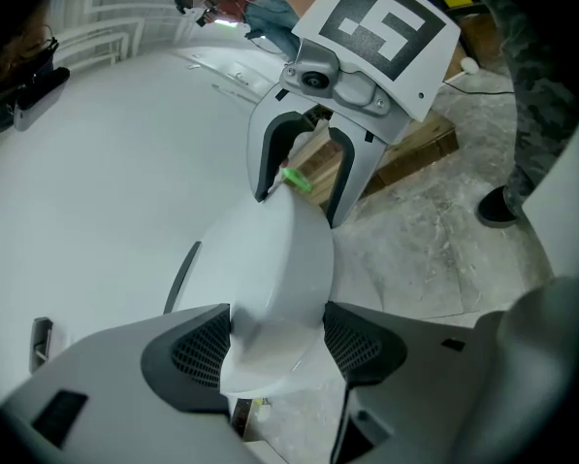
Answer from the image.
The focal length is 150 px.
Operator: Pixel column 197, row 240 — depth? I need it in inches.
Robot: approx. 25.1in
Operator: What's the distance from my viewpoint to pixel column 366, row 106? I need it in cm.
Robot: approx. 7.8cm
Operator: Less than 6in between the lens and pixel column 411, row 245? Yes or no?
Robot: no
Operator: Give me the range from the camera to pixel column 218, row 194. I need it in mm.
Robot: approx. 785mm
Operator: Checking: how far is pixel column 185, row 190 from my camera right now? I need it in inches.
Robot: approx. 26.2in
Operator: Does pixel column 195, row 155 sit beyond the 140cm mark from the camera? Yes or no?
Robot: no
